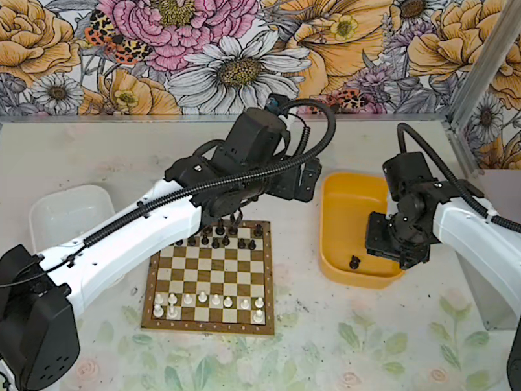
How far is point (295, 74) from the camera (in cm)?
119.5
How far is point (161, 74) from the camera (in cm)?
118.9
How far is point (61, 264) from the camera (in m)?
0.48
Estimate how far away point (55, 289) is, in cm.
46.2
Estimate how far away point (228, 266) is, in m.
0.96
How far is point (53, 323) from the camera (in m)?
0.44
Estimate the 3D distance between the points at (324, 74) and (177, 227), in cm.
78.2
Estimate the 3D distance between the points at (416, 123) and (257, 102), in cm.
40.8
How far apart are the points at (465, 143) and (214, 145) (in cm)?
91.0
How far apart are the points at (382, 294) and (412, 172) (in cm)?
31.6
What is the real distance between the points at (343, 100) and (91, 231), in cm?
92.0
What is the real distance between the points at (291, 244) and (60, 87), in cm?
67.5
